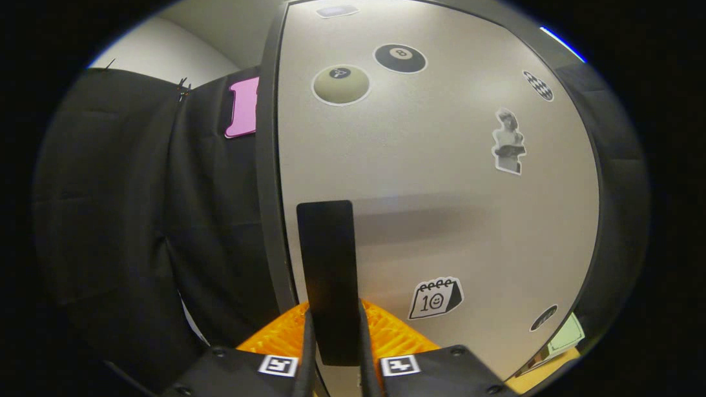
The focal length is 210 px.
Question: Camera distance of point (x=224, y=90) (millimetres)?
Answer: Along the camera's viewing axis, point (x=224, y=90) is 704 mm out.

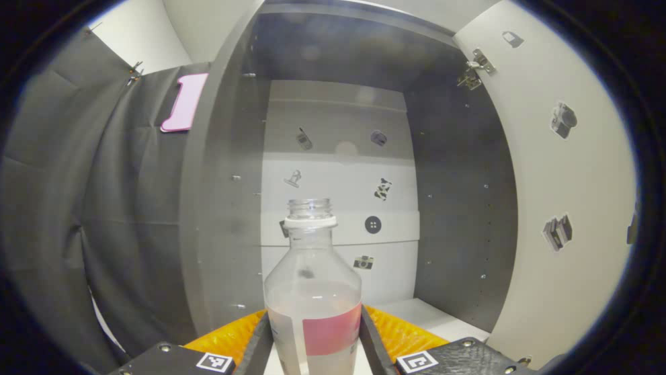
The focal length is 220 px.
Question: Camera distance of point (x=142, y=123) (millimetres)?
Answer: Along the camera's viewing axis, point (x=142, y=123) is 579 mm out.

